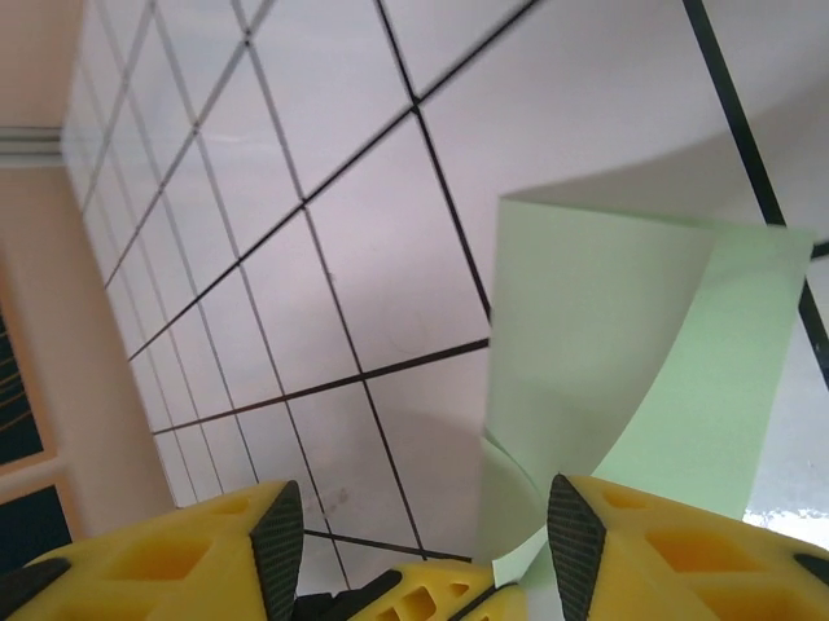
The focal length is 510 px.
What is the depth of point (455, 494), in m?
0.244
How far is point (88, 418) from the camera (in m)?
0.659
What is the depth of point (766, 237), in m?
0.130
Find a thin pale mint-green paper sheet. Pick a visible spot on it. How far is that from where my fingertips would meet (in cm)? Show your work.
Where the fingertips would meet: pixel (425, 504), depth ≈ 9.3 cm
Thin pale mint-green paper sheet: pixel (643, 326), depth ≈ 15.9 cm
Forward = object depth - fingertip depth = 15.9 - 9.3 = 6.6 cm
Right of the fingertips ≈ 7.0 cm
Down from the fingertips ≈ -3.1 cm
Straight-line distance = √(forward² + right² + down²) = √(6.6² + 7.0² + (-3.1)²) = 10.1 cm
